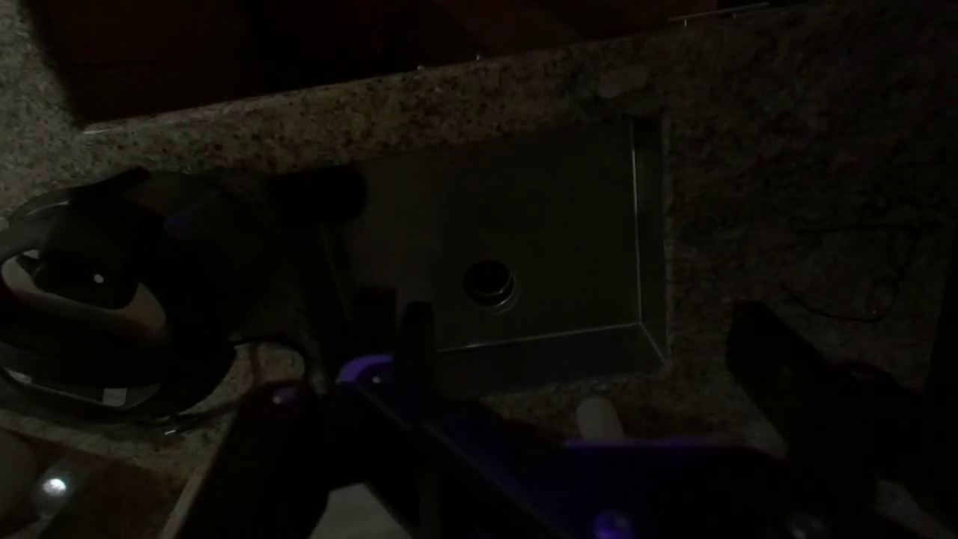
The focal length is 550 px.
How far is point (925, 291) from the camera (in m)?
0.79
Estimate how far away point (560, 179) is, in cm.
85.3
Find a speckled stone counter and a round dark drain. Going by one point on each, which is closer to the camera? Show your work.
Speckled stone counter: at (358, 120), depth ~ 67.9 cm
Round dark drain: at (491, 282), depth ~ 95.4 cm
Depths: 67.9 < 95.4
Closer to the camera: speckled stone counter
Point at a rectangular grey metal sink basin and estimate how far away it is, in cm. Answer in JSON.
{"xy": [569, 202], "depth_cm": 87.3}
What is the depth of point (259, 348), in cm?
81.6
